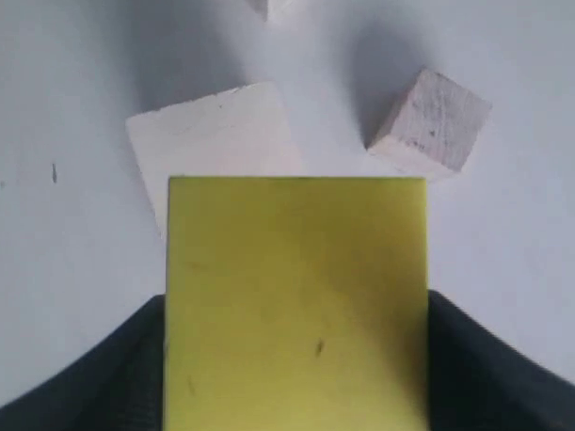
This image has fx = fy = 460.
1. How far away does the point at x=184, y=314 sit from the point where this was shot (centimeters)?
Roughly 9.8 cm.
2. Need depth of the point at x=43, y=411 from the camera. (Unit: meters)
Estimated at 0.069 m.
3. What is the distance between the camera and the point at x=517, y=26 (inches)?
It's 14.0 in away.
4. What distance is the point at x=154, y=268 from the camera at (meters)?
That's 0.314 m.
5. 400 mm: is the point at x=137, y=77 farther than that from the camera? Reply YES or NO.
NO
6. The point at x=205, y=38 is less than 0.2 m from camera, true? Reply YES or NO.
NO
